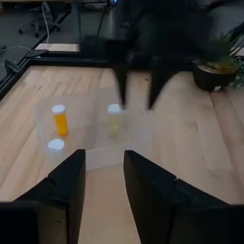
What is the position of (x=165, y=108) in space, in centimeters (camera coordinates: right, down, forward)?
(9.9, -3.2, 53.4)

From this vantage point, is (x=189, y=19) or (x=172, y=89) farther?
(x=172, y=89)

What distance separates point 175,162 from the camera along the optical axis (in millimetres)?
411

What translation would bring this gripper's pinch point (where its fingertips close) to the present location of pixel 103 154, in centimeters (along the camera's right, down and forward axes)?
(-2.5, 3.5, 25.7)

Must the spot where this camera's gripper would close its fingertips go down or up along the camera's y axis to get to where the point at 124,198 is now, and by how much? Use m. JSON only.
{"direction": "down", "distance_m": 0.100}

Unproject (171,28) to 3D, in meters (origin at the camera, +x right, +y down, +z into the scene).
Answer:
(0.049, -0.096, 0.234)

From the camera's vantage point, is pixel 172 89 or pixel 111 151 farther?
pixel 172 89

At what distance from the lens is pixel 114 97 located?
0.558 meters

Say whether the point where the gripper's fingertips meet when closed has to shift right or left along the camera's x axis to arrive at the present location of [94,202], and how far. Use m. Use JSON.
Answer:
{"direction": "left", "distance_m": 0.037}

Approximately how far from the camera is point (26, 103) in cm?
52.7

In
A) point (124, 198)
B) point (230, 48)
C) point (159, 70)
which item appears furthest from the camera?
point (230, 48)

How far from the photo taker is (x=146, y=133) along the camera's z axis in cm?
46.5

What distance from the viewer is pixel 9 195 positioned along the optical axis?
332mm

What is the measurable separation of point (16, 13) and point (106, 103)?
15.324 feet

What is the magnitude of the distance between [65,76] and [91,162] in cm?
35.5

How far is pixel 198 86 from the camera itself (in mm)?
599

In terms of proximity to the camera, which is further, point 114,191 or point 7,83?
point 7,83

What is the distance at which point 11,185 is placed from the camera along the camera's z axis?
0.346m

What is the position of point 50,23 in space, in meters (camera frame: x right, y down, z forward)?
(-1.139, -1.576, 3.371)

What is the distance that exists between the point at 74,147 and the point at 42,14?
12.047 ft

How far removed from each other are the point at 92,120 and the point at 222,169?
0.264 m

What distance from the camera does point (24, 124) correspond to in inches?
18.26

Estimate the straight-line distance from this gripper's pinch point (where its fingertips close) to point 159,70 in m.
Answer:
0.230

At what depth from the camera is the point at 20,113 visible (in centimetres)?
49.5

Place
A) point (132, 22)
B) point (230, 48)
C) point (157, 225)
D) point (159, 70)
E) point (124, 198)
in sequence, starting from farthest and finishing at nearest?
point (230, 48), point (124, 198), point (159, 70), point (132, 22), point (157, 225)

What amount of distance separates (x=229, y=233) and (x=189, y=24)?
229 mm

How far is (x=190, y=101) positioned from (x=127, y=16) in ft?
1.092
